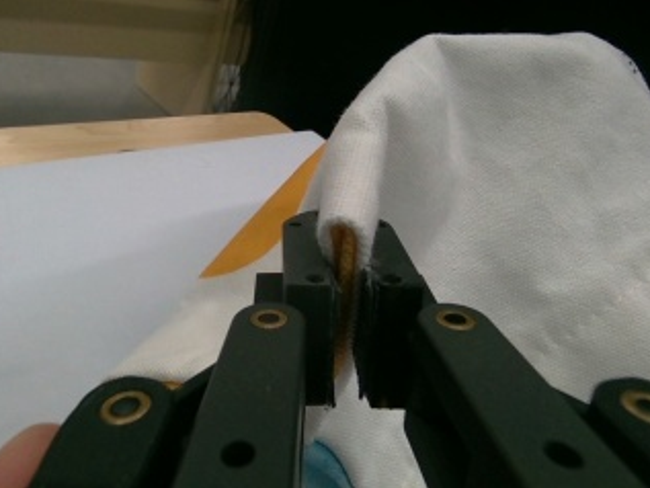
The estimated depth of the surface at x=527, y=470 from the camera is 0.048 m.
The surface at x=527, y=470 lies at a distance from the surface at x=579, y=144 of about 0.164 m.
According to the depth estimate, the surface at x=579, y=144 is 0.179 m from the camera.
